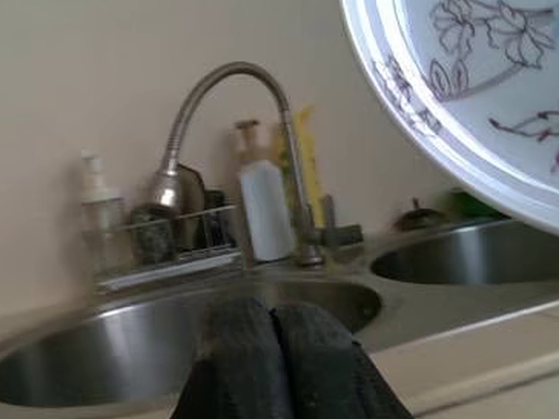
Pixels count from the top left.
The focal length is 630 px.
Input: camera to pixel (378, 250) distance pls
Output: 80.7 cm
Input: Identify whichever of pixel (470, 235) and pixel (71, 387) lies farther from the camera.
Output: Pixel (470, 235)
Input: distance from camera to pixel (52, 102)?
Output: 79.4 cm
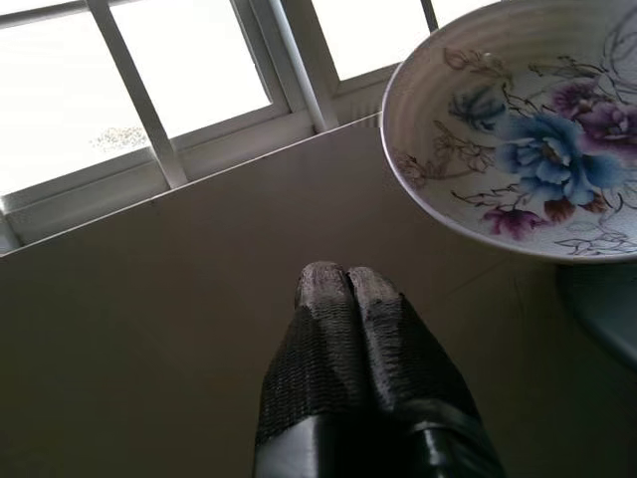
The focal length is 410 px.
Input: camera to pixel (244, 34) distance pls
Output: 47.7 cm
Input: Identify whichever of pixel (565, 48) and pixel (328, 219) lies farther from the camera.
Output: Pixel (328, 219)
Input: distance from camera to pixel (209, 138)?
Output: 46.2 cm
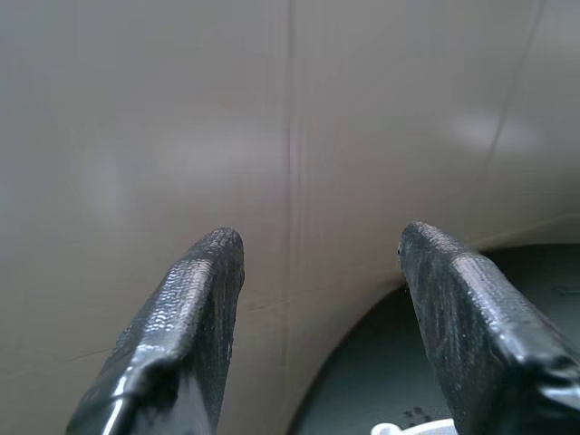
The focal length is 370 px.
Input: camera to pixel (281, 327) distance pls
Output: 33.5 cm
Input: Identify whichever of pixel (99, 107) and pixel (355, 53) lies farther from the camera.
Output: Pixel (355, 53)
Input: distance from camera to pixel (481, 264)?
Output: 7.2 cm
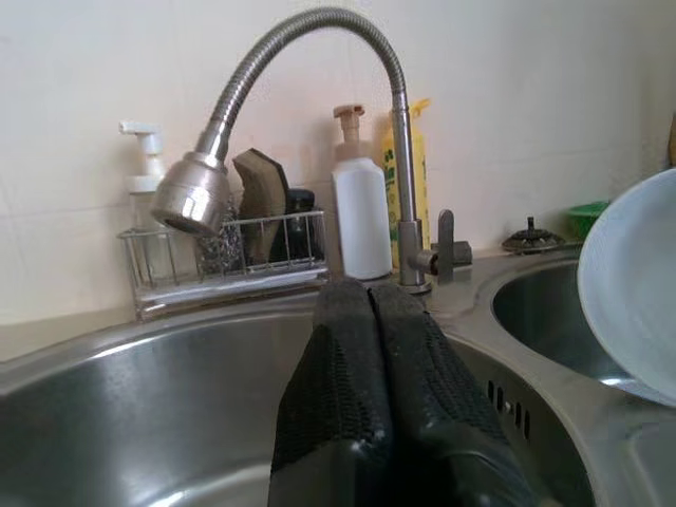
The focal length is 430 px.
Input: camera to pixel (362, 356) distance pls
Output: 6.6 cm
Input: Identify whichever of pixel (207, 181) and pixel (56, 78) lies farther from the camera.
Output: Pixel (56, 78)
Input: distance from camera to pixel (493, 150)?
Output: 55.2 cm
